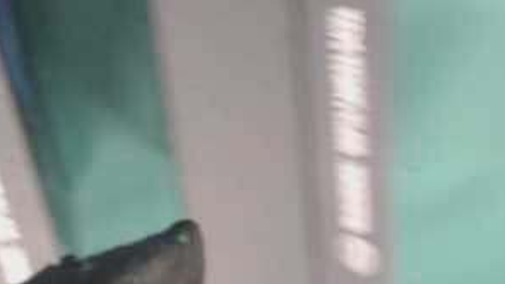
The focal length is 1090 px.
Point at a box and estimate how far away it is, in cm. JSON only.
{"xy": [274, 64], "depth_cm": 24.8}
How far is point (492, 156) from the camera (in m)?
0.379
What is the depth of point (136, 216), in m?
0.350
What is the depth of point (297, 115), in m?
0.256
